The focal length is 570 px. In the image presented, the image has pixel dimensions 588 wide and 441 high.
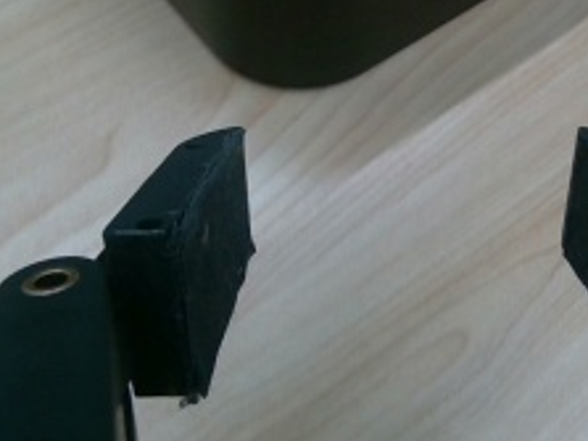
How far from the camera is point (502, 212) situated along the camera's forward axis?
19.1 centimetres

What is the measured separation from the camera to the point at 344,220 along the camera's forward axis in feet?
0.634

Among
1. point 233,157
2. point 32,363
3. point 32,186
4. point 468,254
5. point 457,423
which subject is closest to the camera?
point 32,363

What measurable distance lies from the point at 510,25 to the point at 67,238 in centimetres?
18.6

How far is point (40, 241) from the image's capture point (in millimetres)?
197

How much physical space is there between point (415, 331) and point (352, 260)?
30 mm

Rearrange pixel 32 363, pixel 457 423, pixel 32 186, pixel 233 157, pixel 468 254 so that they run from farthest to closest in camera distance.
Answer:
pixel 32 186 > pixel 468 254 > pixel 457 423 > pixel 233 157 > pixel 32 363

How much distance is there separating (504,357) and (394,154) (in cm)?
7.8

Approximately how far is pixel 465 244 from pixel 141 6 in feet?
0.527

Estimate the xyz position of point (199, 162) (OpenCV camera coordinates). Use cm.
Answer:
(-1.5, -1.0, 9.7)

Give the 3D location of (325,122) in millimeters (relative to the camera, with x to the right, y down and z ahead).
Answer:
(12, -36, 210)

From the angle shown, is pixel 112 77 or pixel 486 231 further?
pixel 112 77

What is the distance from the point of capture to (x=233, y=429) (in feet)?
0.556

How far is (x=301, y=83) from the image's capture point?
21.2cm

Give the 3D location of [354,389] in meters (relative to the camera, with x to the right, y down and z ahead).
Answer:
(0.019, 0.050, 0.171)

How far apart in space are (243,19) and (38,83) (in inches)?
3.38

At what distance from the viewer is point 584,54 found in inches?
8.53

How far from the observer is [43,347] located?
0.067m

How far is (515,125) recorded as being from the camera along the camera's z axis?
20.5 centimetres

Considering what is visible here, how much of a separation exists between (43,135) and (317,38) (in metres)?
0.103

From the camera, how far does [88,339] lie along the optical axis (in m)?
0.068

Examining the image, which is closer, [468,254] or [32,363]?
[32,363]
